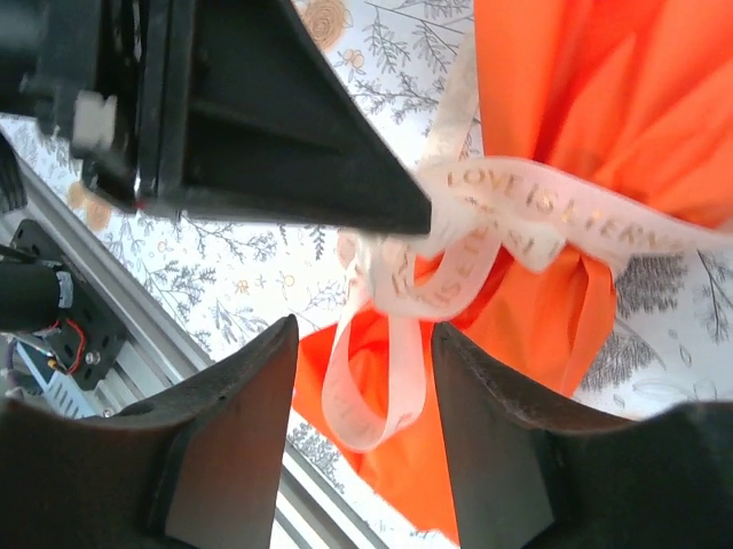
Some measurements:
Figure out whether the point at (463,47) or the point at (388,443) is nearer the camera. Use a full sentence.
Of the two, the point at (388,443) and the point at (463,47), the one nearest the camera is the point at (388,443).
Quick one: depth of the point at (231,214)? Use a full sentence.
The point at (231,214) lies at roughly 4.9 in from the camera.
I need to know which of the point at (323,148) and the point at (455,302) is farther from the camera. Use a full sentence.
In terms of distance to the camera, between the point at (323,148) and the point at (455,302) the larger belongs to the point at (455,302).
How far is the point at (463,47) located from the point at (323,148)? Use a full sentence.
The distance separating the point at (463,47) and the point at (323,148) is roughly 7.6 in.
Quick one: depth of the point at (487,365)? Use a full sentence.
The range from the camera to the point at (487,365) is 4.1 in.
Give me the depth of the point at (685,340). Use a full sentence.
The point at (685,340) sits 8.5 in from the camera.
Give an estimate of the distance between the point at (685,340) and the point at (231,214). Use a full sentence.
As the crow flies, the point at (685,340) to the point at (231,214) is 8.6 in.
